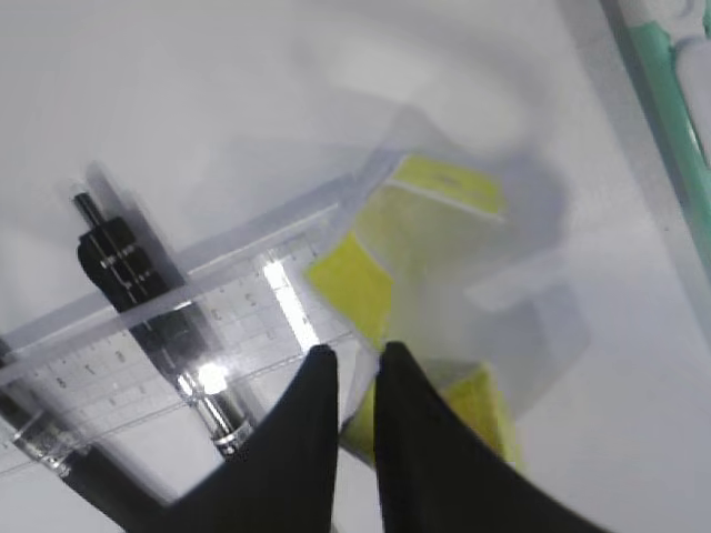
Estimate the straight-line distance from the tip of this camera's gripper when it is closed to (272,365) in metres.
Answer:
0.039

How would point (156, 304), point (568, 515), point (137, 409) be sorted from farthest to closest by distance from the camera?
point (137, 409), point (156, 304), point (568, 515)

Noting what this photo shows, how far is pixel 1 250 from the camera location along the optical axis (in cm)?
15.0

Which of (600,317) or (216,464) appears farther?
(216,464)

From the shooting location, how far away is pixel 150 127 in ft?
0.438

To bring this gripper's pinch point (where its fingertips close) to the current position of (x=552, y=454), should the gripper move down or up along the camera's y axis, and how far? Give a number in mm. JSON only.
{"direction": "down", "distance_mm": 33}

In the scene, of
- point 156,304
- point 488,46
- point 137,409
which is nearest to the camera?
point 488,46

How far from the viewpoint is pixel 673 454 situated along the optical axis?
15.0cm

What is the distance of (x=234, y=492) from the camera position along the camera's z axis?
0.067 m

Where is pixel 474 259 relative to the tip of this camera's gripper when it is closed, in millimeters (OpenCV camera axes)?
(30, -22, 15)

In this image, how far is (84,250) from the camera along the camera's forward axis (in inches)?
5.42

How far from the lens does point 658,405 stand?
0.145 metres

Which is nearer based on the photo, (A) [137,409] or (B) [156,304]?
(B) [156,304]

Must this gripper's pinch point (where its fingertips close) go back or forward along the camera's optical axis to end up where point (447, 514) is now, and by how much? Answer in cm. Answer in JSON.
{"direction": "back", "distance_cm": 5.9}

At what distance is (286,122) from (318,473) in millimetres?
82

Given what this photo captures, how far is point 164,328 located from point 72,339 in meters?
0.036

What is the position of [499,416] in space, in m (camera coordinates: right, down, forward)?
(0.038, 0.046, 0.148)

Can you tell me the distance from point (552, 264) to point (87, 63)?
122 mm

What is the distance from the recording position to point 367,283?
0.375 ft

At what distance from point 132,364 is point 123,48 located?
86 mm

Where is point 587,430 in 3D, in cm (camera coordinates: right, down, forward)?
(6.3, 5.0, 15.0)

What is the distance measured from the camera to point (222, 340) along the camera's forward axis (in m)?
0.150

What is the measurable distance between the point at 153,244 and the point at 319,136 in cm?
5.4

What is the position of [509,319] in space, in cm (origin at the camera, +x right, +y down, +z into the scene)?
(3.9, 1.9, 14.1)

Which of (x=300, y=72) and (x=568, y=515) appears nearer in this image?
(x=568, y=515)

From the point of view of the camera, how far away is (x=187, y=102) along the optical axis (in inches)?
5.13

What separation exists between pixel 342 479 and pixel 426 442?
0.319 feet
